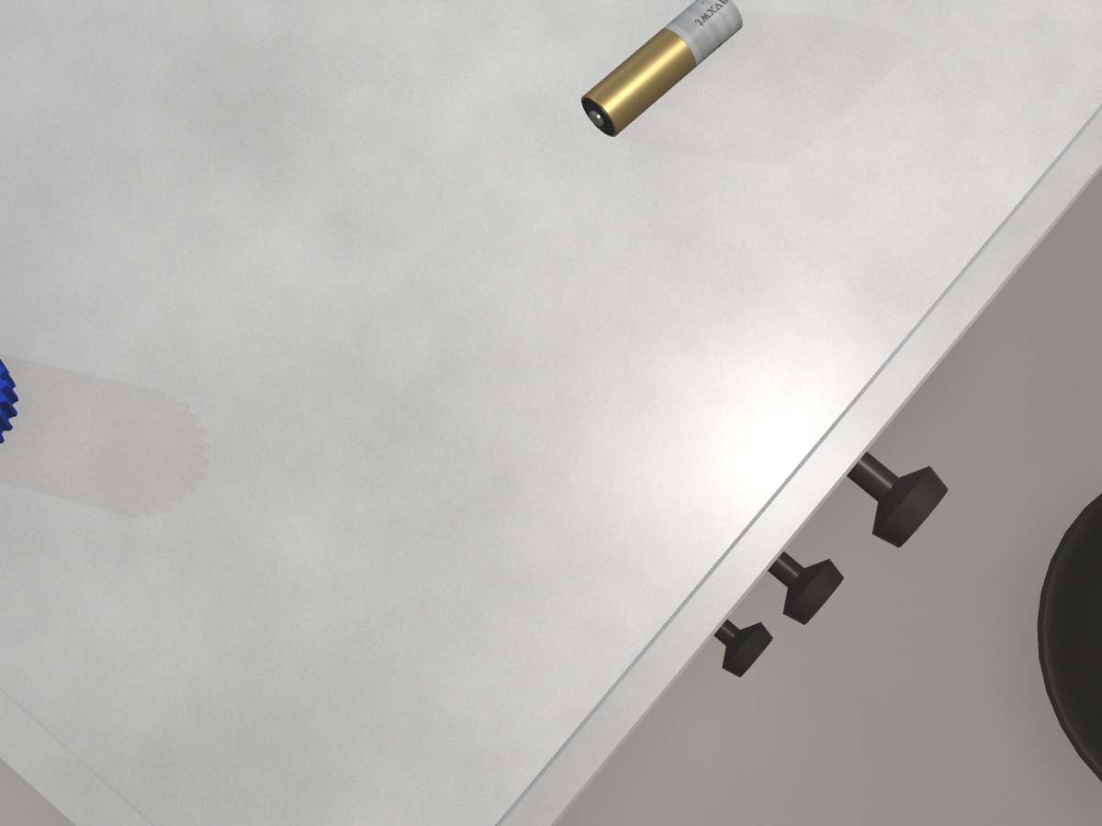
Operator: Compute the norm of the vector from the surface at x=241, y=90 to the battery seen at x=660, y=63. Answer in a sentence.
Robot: In the real scene, the surface at x=241, y=90 and the battery seen at x=660, y=63 are separated by 0.117 m, point to point.
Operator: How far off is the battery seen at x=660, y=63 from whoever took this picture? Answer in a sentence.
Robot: The distance from the camera to the battery seen at x=660, y=63 is 0.563 m.
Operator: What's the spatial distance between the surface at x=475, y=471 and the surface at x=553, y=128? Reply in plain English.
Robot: Straight-line distance, the surface at x=475, y=471 to the surface at x=553, y=128: 0.101 m.
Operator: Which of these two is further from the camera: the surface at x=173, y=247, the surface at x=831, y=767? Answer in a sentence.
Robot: Of the two, the surface at x=173, y=247 and the surface at x=831, y=767, the farther is the surface at x=831, y=767.
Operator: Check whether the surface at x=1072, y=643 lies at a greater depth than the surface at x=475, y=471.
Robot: yes
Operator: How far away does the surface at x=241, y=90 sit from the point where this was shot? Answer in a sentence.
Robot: In this image, the depth of the surface at x=241, y=90 is roughly 0.567 m.
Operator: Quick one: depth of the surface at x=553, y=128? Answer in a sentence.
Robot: The distance from the camera to the surface at x=553, y=128 is 0.571 m.
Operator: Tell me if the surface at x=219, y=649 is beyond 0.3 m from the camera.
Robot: yes
